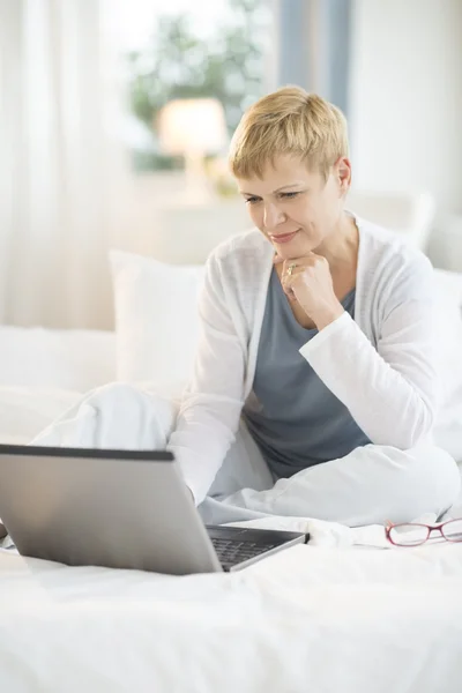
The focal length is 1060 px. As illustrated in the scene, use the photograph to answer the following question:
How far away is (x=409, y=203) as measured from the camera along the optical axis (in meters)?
3.01

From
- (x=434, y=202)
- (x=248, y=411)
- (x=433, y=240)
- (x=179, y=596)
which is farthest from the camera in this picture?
(x=434, y=202)

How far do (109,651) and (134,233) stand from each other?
7.60ft

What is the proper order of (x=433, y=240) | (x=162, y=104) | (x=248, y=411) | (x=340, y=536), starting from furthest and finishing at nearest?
(x=162, y=104), (x=433, y=240), (x=248, y=411), (x=340, y=536)

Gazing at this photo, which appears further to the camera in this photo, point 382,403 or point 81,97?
point 81,97

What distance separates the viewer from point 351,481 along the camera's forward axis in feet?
5.63

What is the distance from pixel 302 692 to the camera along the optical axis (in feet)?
3.51

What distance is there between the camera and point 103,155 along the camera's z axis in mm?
3279

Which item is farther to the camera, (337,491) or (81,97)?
(81,97)

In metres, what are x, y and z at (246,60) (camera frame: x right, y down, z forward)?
(0.07, -1.35, 5.01)

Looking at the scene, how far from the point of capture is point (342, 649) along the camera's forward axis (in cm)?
110

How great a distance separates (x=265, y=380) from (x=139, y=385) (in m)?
0.36

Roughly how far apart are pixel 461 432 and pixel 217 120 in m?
2.79

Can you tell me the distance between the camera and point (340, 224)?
1942mm

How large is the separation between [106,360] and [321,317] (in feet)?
3.59

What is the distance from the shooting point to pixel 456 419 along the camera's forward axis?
2156mm

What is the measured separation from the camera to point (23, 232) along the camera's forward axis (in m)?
3.24

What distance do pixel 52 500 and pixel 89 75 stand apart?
2134mm

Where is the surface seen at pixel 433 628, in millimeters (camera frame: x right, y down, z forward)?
(211, 295, 1107)

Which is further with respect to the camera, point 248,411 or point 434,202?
point 434,202

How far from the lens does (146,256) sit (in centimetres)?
307

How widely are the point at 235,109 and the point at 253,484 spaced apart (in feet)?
11.2

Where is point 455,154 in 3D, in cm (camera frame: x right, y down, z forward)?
(83, -71, 394)
